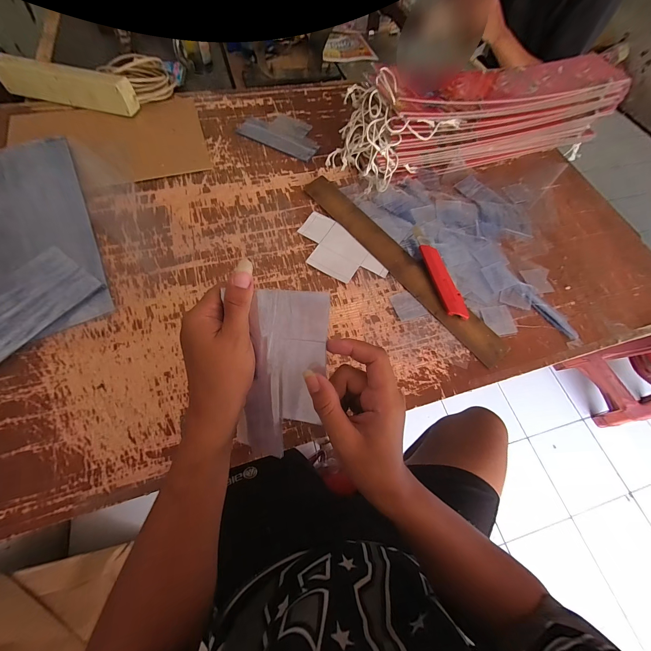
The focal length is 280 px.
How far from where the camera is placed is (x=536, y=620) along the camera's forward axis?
0.263 metres

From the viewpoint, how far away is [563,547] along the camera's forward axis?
3.776 feet

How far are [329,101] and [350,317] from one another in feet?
1.893

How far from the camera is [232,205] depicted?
50.4 centimetres

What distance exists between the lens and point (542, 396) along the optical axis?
138.6 cm

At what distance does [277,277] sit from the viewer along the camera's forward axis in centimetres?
45.0

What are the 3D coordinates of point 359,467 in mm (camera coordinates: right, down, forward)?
(30, 125, 247)

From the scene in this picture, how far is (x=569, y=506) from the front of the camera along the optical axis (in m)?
1.148

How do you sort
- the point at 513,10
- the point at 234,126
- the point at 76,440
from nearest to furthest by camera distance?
1. the point at 76,440
2. the point at 234,126
3. the point at 513,10

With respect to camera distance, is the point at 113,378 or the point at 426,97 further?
the point at 426,97

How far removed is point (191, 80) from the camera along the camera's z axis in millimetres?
689

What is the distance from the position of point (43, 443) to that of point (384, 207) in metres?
0.600

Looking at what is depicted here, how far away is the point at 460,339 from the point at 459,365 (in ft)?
0.134

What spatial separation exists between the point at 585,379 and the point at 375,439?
5.261ft

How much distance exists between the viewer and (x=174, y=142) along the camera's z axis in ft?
1.829

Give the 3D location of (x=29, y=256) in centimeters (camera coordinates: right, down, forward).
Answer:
(-43.0, -10.0, 40.9)

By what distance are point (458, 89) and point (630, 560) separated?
1.750 metres

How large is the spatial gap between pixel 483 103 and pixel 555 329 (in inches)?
16.46

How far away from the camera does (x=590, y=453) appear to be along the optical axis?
4.112 feet

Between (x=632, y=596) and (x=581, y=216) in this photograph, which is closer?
(x=581, y=216)

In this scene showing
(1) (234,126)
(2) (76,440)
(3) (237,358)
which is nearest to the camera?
(3) (237,358)

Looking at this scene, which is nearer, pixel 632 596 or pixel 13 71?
pixel 13 71

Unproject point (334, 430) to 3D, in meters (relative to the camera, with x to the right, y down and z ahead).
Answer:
(0.007, 0.091, 0.243)
